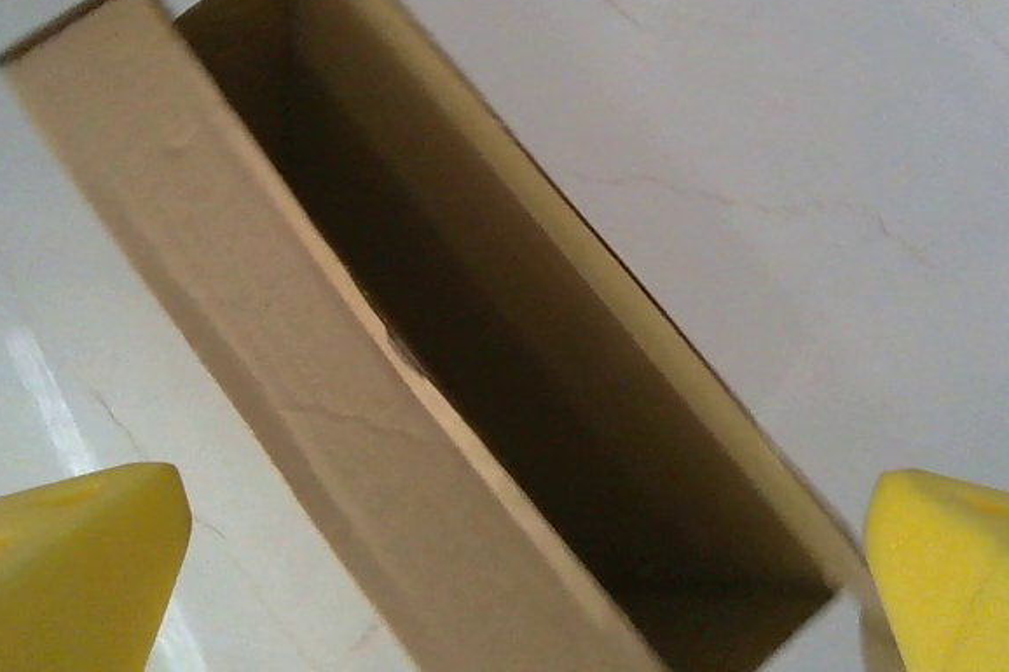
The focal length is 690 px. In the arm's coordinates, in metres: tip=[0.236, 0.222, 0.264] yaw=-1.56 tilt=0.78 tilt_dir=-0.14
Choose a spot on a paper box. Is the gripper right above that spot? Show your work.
Paper box: pixel (259, 339)
Spot straight below the gripper: (475, 485)
Gap right in the image ~ -0.058 m
Gap up in the image ~ 0.036 m
Image right, in the arm's axes = (cos(yaw), sin(yaw)) = (cos(-1.56), sin(-1.56)) = (0.011, -1.000)
Image up, in the arm's axes = (-sin(yaw), cos(yaw)) = (1.000, 0.011)
Move = gap right * image right + gap up * image up = -0.058 * (0.011, -1.000) + 0.036 * (1.000, 0.011) = (0.035, 0.058) m
Goal = tip + move = (0.236, 0.222) + (0.035, 0.058) = (0.271, 0.280) m
Distance to move = sqrt(0.035**2 + 0.058**2) = 0.068 m
Lined up (within 0.02 m)? 0.068 >= 0.02, so no
